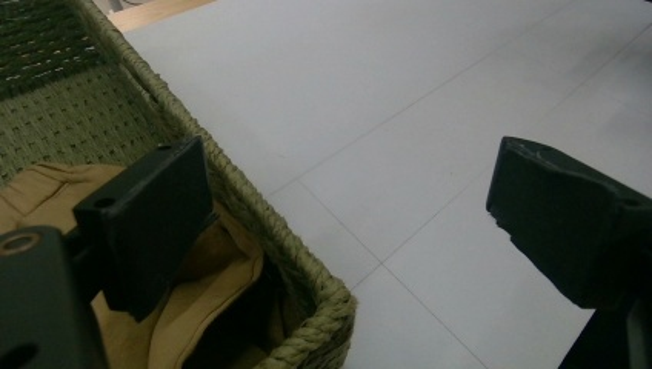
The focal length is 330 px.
Can you tell how far the tan cloth at pixel x=191, y=315 is from the camera?
5.3 in
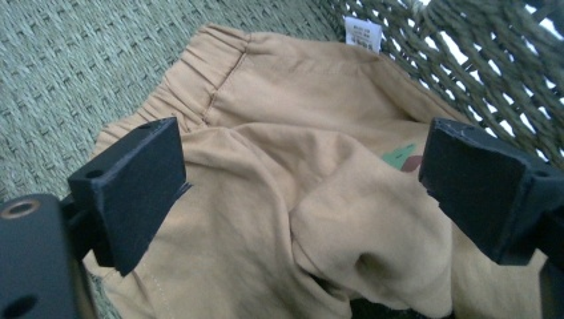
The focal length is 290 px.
Can you tell how far the garment at pixel x=313, y=200 is from the camera?
4.6 in
